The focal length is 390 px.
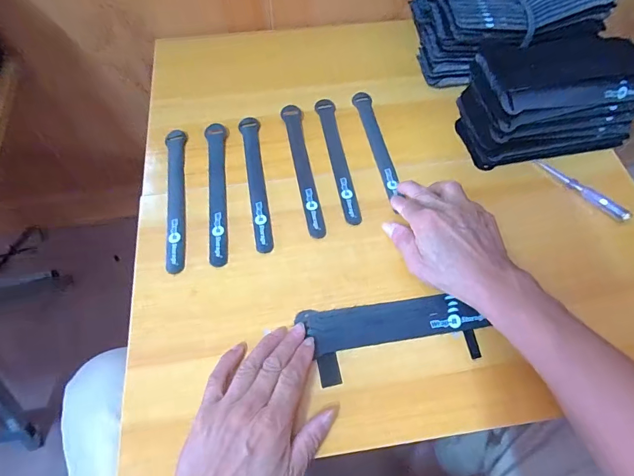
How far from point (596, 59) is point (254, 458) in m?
0.561

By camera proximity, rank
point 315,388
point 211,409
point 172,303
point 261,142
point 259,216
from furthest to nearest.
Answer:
point 261,142 → point 259,216 → point 172,303 → point 315,388 → point 211,409

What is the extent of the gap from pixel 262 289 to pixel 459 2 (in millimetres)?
417

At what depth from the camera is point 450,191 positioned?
417mm

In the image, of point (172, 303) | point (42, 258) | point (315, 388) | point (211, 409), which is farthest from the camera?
point (42, 258)

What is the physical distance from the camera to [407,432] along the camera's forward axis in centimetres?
33.5

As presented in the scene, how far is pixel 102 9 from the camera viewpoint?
57.7 cm

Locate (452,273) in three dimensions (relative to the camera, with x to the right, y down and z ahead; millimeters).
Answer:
(125, 33, 359)

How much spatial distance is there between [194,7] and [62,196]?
2.385 feet

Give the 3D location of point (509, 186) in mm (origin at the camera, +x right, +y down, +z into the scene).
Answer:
(256, -68, 520)

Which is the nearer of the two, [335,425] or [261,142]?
[335,425]

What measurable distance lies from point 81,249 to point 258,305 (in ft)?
2.988

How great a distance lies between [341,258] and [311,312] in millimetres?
69

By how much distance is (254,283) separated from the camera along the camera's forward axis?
0.414 m

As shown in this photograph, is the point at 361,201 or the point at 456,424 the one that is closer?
the point at 456,424

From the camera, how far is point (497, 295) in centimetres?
33.9

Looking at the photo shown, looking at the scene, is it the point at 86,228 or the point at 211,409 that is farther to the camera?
the point at 86,228

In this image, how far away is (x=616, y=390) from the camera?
0.944 feet

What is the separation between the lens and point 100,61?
0.639 m

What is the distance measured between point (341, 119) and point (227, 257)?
0.241m

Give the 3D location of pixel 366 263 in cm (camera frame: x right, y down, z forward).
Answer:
(5.3, 2.7, 42.2)

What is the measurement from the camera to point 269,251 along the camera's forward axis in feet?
1.412

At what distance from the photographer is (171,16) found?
0.593m
